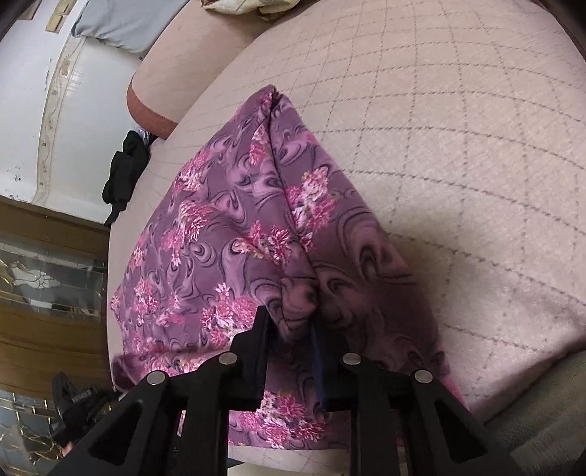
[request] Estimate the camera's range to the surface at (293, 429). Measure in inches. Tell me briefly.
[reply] 3.8 inches.
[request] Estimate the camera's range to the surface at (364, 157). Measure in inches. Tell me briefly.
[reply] 5.7 inches.
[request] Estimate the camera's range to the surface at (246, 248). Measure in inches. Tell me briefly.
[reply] 5.4 inches.
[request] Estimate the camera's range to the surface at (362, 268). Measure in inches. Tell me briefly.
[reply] 4.6 inches.
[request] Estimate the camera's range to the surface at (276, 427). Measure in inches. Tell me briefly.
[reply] 4.0 inches.
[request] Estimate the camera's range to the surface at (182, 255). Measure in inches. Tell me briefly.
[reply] 7.3 inches.
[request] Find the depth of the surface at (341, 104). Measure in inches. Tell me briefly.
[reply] Approximately 6.8 inches.
